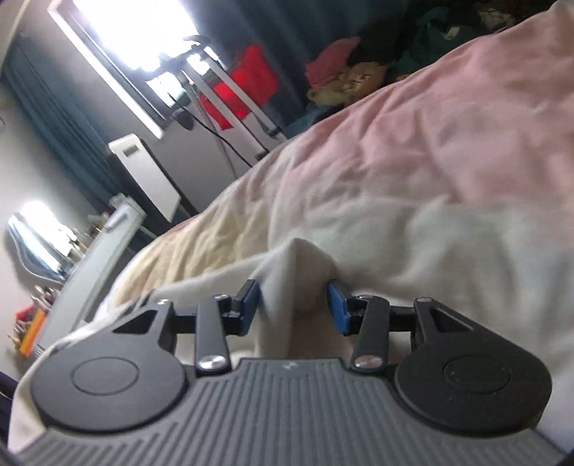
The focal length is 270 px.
sensor-to-point [504, 280] distance: 9.6 centimetres
sensor-to-point [334, 94] distance: 93.5 centimetres
estimated 3D distance, point [88, 230] to point [504, 280]: 229.5 centimetres
distance camera to point [409, 34]: 69.7 centimetres
deeper object, point [146, 18] vs point [88, 230]: Point [88, 230]
